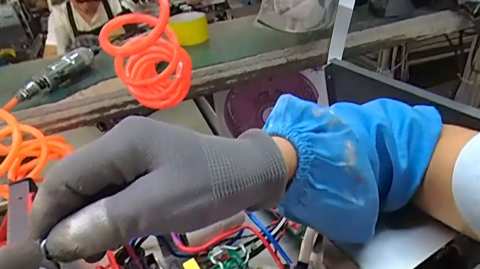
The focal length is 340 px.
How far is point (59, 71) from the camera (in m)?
0.68
